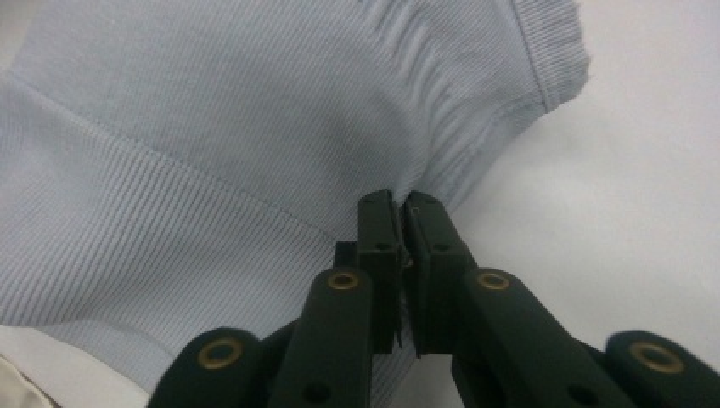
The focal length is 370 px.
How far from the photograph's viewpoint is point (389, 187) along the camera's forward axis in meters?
0.12

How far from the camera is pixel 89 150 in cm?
9.6

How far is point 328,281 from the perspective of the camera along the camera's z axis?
0.234ft

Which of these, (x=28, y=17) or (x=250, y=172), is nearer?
(x=250, y=172)

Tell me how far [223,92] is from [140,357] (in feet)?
0.27

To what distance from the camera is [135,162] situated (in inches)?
3.73

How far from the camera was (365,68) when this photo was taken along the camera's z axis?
0.330ft

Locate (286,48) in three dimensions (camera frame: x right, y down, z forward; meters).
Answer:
(-0.019, -0.040, 0.096)

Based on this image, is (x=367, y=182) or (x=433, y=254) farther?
(x=367, y=182)

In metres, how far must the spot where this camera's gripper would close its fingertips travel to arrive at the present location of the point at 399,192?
0.01

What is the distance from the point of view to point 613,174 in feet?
0.48

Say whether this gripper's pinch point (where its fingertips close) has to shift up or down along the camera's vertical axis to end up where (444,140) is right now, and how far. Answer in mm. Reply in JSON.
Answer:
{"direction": "up", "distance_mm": 27}

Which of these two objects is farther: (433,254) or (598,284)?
(598,284)

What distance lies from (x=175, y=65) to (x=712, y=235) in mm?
189

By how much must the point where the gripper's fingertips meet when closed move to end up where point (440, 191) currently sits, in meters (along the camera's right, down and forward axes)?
(0.018, -0.011, 0.010)

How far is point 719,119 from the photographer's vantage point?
15.7 cm

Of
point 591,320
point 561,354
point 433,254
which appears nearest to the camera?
point 561,354

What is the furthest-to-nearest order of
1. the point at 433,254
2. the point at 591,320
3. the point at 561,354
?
the point at 591,320
the point at 433,254
the point at 561,354

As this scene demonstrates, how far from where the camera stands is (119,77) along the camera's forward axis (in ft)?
0.32

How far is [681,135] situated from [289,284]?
0.559 feet

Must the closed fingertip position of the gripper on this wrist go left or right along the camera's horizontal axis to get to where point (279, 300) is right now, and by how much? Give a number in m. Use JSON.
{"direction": "left", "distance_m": 0.033}

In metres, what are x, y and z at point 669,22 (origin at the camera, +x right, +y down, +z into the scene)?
(0.151, -0.088, 0.179)

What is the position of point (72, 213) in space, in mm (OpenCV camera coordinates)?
(-76, 3, 97)

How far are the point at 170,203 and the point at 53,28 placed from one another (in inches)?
2.33

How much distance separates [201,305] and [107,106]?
0.06 meters

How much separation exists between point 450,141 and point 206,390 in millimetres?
97

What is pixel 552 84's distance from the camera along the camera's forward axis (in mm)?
104
